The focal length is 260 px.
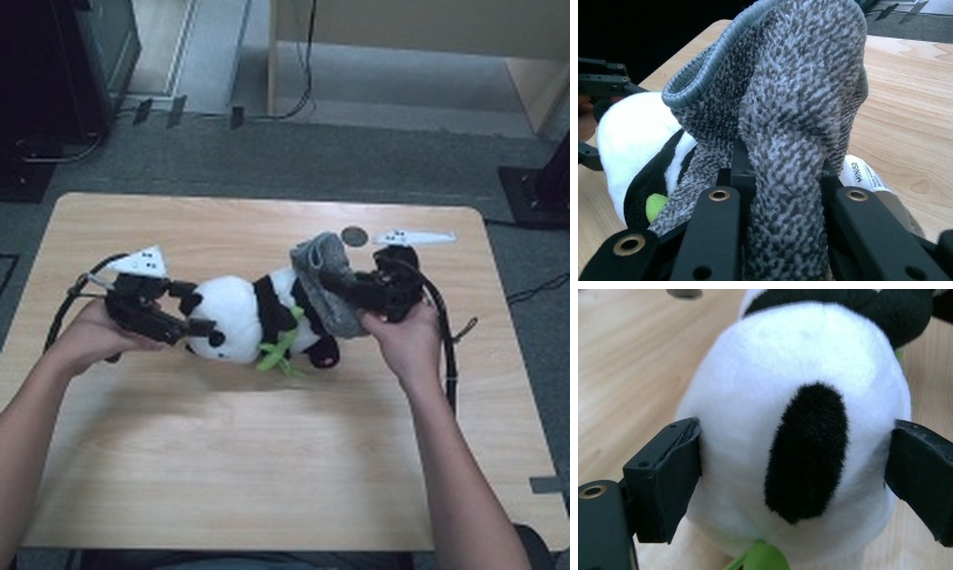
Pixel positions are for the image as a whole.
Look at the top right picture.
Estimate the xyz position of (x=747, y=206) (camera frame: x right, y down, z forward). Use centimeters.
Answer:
(-0.5, 1.9, 7.4)

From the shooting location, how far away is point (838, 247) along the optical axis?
0.224 feet

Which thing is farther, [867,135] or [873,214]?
[867,135]

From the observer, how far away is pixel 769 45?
7.9 centimetres

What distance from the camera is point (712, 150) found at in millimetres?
98

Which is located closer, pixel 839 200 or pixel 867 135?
pixel 839 200

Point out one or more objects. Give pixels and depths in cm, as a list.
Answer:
- sock [786, 105]: 7.1 cm

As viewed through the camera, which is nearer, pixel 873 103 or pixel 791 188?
pixel 791 188

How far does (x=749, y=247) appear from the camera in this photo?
6.8cm

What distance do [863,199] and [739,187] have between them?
0.114ft

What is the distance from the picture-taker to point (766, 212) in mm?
68

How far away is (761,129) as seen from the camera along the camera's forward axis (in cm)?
7.5

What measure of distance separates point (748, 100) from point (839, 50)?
3.0cm

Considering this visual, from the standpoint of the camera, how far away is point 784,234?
0.065 metres

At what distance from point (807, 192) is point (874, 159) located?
20.1 cm

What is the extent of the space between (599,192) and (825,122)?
1.231ft

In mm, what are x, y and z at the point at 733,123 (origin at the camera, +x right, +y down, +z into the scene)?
(-12, -6, 96)

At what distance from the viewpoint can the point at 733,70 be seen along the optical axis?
87 mm
